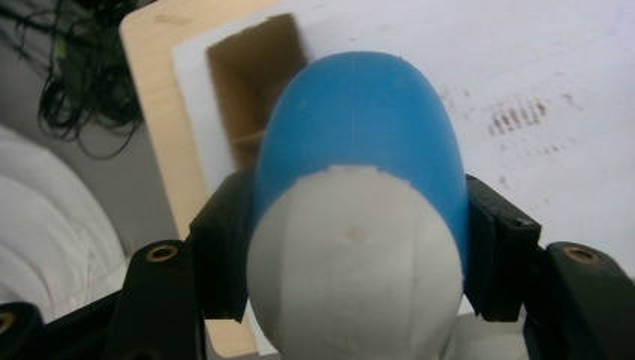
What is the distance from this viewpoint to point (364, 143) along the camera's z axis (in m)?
0.074

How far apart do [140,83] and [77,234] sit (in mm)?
1044

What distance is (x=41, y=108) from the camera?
1.359 meters

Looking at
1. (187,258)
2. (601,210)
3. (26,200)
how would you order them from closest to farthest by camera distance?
(187,258), (601,210), (26,200)

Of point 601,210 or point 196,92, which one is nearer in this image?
point 601,210

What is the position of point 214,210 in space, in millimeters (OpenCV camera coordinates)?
(-26, 8, 81)

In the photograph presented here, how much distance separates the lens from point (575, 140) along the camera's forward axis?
412 millimetres

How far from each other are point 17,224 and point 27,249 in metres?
0.106

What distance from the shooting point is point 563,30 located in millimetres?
411

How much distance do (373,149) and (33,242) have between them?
1644 mm

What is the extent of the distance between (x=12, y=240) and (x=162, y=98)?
1.220 meters

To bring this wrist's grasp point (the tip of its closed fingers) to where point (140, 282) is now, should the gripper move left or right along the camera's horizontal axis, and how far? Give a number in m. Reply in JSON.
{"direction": "left", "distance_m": 0.045}

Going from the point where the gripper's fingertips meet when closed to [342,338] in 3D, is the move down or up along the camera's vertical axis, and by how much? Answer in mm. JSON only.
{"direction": "down", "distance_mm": 22}

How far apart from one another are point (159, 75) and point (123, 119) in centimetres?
86.8

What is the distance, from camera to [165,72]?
0.530 m

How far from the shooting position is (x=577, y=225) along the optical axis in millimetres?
415

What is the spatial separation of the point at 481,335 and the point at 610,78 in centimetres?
43.0

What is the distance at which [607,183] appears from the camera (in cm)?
40.7

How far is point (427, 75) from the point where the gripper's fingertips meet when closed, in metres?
0.388

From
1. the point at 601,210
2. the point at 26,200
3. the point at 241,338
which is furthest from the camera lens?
the point at 26,200

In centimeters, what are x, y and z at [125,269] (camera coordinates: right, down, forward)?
(-75.7, 34.9, 126.8)

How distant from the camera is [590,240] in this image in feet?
1.355

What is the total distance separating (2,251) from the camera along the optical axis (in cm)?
124.2

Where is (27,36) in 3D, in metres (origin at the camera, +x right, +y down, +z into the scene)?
(-1.219, -0.602, 1.359)

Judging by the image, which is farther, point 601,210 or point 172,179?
point 172,179

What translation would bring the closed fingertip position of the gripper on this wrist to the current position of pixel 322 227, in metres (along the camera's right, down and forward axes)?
(-0.009, 0.002, -0.050)

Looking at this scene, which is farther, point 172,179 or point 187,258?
point 172,179
